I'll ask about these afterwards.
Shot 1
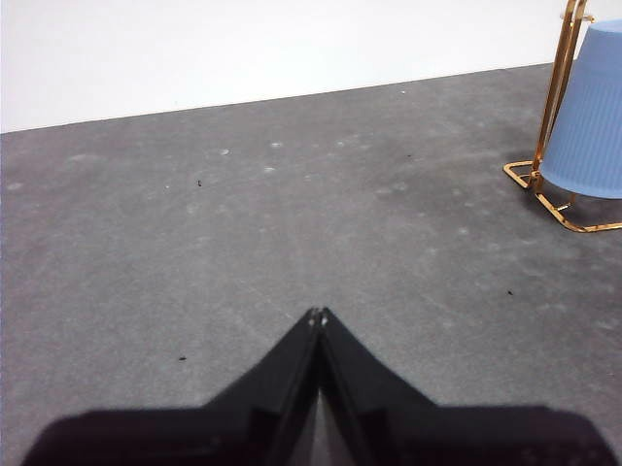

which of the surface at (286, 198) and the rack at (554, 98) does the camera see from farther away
the surface at (286, 198)

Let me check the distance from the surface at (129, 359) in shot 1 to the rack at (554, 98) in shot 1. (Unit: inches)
14.6 inches

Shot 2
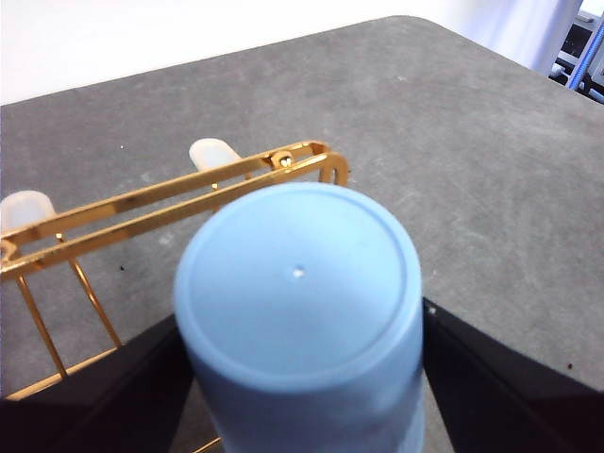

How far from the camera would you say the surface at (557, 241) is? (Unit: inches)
15.1 inches

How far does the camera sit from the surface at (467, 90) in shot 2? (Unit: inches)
22.2 inches

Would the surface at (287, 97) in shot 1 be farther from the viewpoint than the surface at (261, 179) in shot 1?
yes

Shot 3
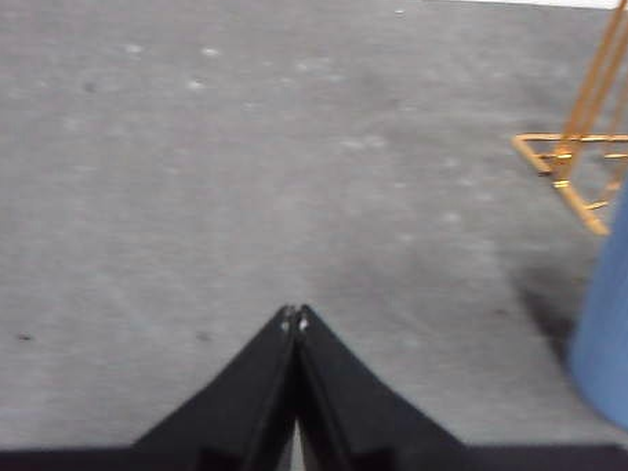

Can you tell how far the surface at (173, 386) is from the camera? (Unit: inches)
10.0 inches

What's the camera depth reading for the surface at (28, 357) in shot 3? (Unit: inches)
10.1 inches

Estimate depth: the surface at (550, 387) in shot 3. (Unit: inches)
11.1 inches

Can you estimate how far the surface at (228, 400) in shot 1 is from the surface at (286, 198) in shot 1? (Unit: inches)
14.1 inches

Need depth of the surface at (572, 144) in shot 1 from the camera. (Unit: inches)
12.6 inches

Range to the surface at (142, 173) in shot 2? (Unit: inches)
16.1 inches

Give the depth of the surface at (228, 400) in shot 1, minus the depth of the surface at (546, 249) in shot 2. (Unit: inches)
-11.6 inches

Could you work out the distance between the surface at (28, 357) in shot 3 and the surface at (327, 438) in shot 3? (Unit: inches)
8.1 inches

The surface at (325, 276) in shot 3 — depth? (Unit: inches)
12.5 inches

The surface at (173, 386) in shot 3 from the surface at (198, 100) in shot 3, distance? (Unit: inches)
10.1 inches

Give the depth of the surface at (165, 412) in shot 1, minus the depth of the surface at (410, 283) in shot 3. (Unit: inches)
-10.5 inches

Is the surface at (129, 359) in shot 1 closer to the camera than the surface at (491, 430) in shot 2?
no

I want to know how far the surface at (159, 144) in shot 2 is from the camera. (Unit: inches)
17.3 inches

